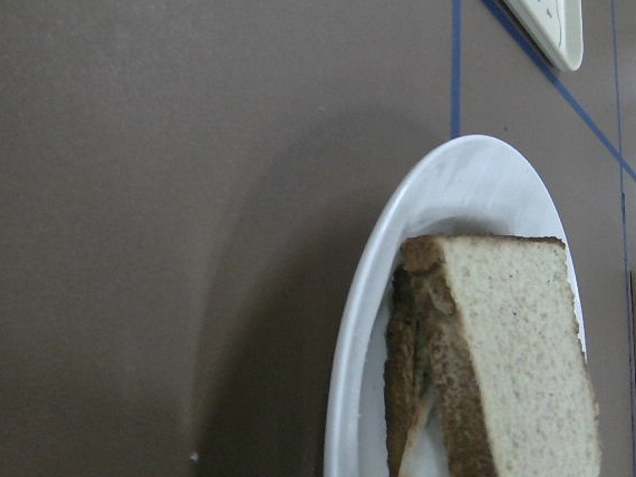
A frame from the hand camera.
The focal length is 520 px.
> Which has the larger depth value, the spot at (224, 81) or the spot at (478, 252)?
The spot at (478, 252)
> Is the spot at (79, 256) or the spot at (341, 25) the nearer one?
The spot at (79, 256)
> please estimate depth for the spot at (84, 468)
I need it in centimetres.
About 11.6 cm
